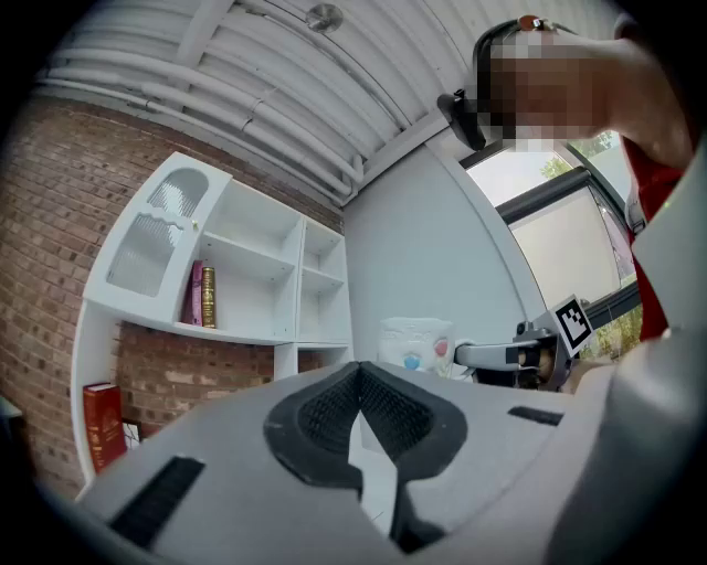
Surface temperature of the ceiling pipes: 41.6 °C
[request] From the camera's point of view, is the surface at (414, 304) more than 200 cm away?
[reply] No.
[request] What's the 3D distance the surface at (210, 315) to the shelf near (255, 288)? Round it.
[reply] 31 cm.
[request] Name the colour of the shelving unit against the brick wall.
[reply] The shelving unit is white.
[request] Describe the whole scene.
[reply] The view looks past a gripper with dark, textured jaws into a room with a brick wall and a pale ceiling with pipes running along it. A white unit with a glass-panelled door and a few books stands on the left, and a white object with coloured patches sits beyond the gripper. On the right, a person with a blurred face wears a headset near some windows, close to a mechanical part bearing a black-and-white square marker.
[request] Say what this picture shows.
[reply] A wide-angle view past a gripper's dark jaws shows a white shelving unit with a few books against a brick wall, with a person at the upper right.
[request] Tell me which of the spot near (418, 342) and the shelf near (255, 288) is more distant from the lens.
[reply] The shelf.
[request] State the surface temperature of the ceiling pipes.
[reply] The surface temperature of the ceiling pipes is 41.6 °C.
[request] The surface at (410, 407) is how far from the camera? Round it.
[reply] 6 cm.
